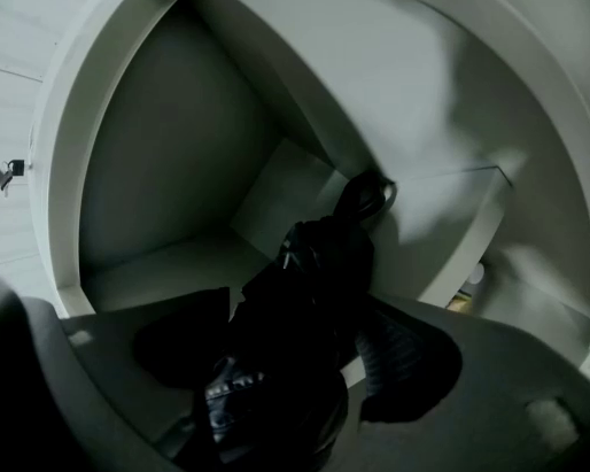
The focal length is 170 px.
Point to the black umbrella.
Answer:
[324,252]

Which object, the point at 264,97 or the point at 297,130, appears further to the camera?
the point at 297,130

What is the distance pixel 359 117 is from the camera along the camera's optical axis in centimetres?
11.4

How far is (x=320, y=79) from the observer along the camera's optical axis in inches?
3.62

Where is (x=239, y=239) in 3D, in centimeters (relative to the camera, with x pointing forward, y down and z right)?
(43.4, 1.1, -14.2)

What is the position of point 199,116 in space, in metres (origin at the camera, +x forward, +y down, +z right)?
(0.138, -0.120, -0.100)

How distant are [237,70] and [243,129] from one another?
0.092 m

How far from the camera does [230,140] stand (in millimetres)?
211

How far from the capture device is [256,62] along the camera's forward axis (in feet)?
0.337

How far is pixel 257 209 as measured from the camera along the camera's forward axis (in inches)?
16.32

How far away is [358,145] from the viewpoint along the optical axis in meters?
0.168

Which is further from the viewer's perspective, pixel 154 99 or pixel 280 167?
pixel 280 167

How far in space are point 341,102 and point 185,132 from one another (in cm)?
15.3

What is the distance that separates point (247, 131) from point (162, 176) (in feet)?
0.472

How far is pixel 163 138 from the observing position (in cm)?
12.0

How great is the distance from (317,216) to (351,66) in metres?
0.334

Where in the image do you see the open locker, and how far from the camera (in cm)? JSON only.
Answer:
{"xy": [150, 173], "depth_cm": 13.5}

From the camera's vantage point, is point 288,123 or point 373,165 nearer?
point 373,165

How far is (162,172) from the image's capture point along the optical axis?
0.148m
